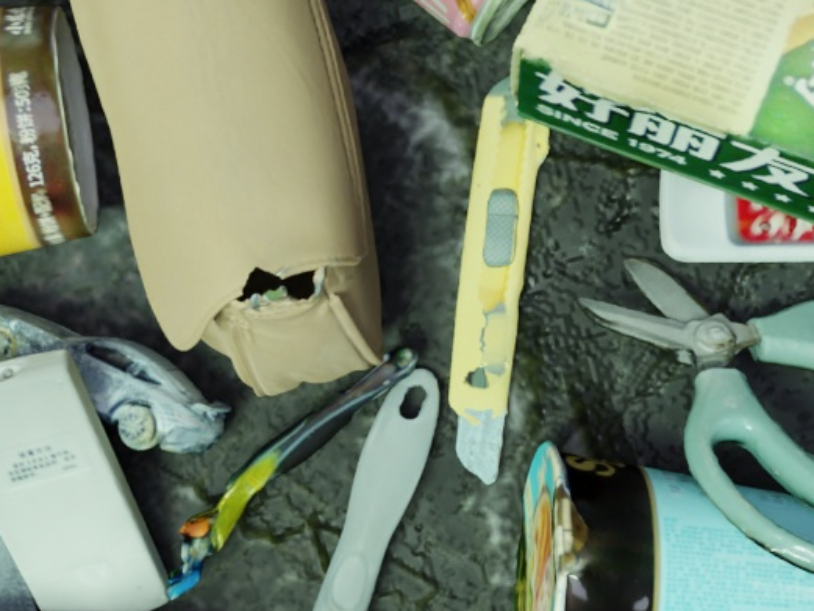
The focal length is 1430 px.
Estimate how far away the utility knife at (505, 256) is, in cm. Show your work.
Edges: (515, 105), (461, 461)
Physical span across the line of sight ≈ 15.2 cm
Apparent span = √((515 - 461)² + (461 - 105)²) = 360 px
Distance = focal length × physical span / apparent span = 1430 × 15.2 / 360 = 60.4 cm
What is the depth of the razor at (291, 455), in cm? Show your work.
Edges: (167, 591), (410, 348)
Physical span across the line of sight ≈ 14.3 cm
Apparent span = √((410 - 167)² + (591 - 348)²) = 344 px
Distance = focal length × physical span / apparent span = 1430 × 14.3 / 344 = 59.4 cm
